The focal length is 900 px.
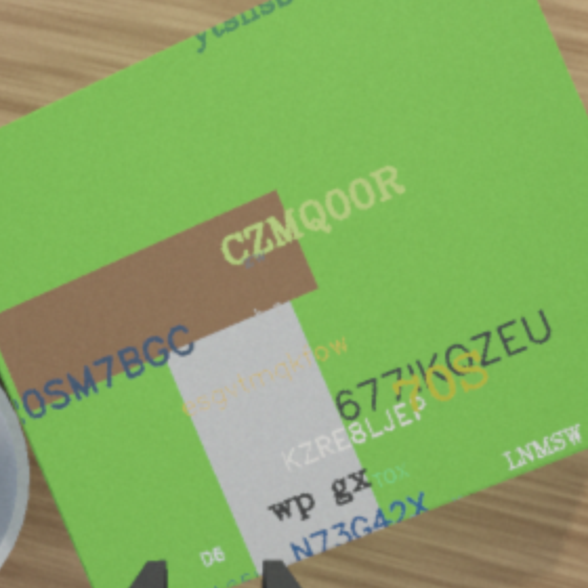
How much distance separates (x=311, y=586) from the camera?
0.774 feet

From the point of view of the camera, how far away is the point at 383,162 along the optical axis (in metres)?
0.187

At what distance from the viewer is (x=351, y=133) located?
0.187 metres

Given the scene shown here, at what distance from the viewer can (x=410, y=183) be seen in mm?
187

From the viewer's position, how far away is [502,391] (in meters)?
0.188

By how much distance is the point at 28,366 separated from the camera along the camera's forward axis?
18.7cm

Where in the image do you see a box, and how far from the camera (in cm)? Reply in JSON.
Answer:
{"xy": [311, 269], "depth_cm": 18.7}

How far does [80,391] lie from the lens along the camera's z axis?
0.614 ft

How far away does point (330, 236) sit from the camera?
187 mm
